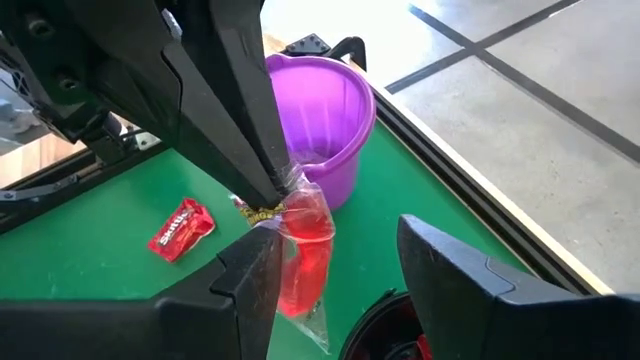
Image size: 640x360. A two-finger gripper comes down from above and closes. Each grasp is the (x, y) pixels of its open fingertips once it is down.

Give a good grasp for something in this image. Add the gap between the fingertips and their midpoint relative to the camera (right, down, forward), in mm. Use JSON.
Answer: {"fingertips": [[158, 260], [209, 205]], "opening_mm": 90, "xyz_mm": [-171, 70, 416]}

